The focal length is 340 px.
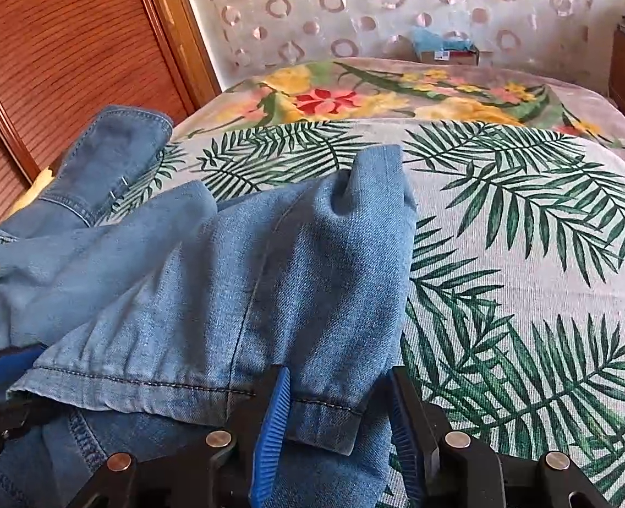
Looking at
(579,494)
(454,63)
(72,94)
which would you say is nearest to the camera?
(579,494)

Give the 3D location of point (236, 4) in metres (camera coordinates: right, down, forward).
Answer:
(-0.473, -1.512, 1.709)

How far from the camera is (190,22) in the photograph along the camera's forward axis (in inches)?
67.55

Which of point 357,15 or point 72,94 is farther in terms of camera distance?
point 357,15

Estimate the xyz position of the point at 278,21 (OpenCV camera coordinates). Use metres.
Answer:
(-0.219, -1.368, 1.747)

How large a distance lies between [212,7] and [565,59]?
6.679ft

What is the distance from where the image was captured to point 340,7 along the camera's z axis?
1.599 meters

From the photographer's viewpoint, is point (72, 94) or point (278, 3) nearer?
point (72, 94)

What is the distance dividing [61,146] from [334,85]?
920 mm

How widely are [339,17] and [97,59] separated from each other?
1.351 metres

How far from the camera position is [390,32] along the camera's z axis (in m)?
1.636

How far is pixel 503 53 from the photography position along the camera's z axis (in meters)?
1.479

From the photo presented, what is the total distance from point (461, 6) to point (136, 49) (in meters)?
1.533

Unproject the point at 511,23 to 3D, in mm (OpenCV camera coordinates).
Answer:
(988, -1249, 1338)

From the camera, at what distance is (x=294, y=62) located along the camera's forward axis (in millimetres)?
1932

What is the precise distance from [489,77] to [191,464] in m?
1.497

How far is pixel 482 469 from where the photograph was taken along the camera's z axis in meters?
0.062

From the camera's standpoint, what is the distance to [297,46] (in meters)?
1.844

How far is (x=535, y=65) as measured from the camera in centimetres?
143.6

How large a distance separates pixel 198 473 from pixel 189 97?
139.6cm

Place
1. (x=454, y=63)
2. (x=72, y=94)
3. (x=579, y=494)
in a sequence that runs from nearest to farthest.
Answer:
1. (x=579, y=494)
2. (x=72, y=94)
3. (x=454, y=63)

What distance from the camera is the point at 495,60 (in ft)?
5.013

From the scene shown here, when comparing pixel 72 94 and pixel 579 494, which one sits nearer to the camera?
pixel 579 494
